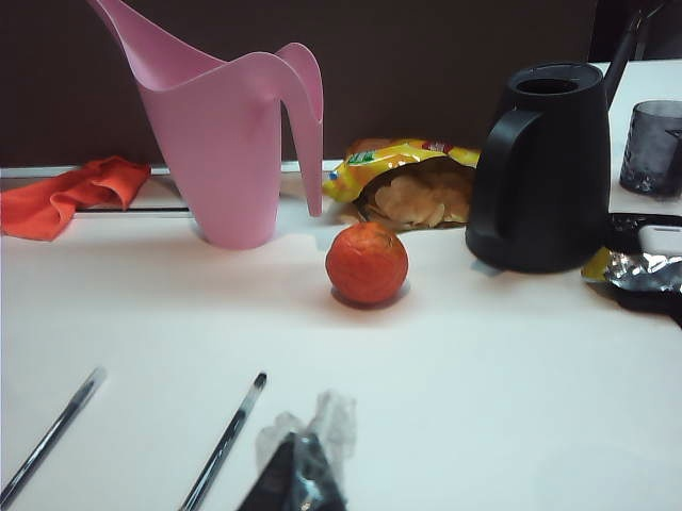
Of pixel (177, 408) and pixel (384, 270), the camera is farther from pixel (384, 270).
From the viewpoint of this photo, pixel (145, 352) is 410 mm away.
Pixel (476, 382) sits 354 mm from the camera.
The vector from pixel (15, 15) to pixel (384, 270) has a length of 641 mm.
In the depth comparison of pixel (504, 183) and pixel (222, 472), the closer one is pixel (222, 472).
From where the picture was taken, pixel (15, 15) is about 657 mm away.
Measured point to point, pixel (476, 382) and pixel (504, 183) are 170 mm apart.
